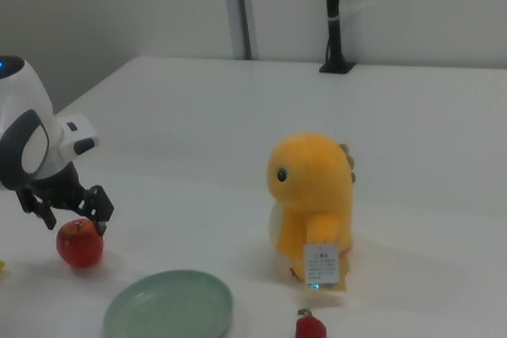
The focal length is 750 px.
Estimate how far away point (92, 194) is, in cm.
115.3
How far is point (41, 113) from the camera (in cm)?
102.4
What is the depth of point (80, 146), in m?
1.104
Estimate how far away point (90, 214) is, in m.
1.190
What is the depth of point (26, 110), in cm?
99.1
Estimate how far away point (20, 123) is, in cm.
97.1
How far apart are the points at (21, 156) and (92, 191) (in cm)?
20.8
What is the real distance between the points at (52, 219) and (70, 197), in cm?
10.8
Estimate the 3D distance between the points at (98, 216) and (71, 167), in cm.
10.0
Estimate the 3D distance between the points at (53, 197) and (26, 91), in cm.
19.9
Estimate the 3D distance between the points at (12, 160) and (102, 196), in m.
0.236
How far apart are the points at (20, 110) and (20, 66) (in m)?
0.057
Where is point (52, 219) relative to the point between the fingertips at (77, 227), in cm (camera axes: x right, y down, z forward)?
-4.4, -1.4, 0.2
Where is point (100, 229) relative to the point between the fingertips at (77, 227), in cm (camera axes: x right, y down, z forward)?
4.2, 0.2, -3.0
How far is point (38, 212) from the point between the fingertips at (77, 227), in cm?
7.1
